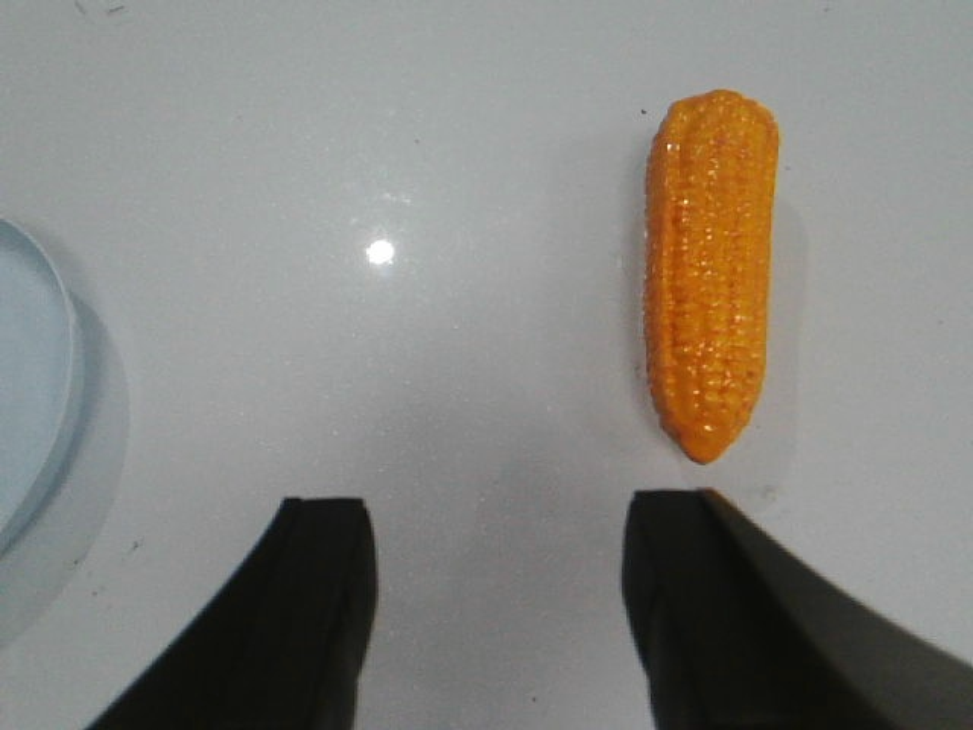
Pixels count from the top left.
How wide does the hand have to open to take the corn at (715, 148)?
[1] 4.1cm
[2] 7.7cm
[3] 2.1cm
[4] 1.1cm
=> 1
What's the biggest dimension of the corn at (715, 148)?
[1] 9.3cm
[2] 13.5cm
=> 2
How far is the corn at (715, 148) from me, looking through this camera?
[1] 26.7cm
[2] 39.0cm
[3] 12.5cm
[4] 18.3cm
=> 1
